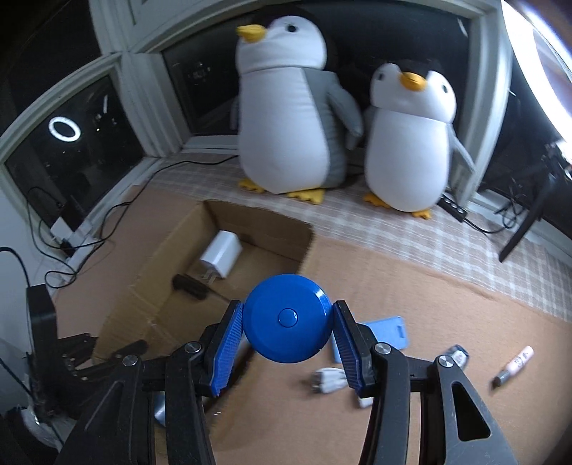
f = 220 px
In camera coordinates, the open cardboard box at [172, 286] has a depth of 26.1 cm.
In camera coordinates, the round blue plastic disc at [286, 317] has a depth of 11.1 cm.
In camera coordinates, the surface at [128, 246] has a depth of 33.9 cm.
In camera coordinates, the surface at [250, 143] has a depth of 29.1 cm.
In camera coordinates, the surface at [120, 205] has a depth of 42.6 cm.
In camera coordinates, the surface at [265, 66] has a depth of 20.1 cm.
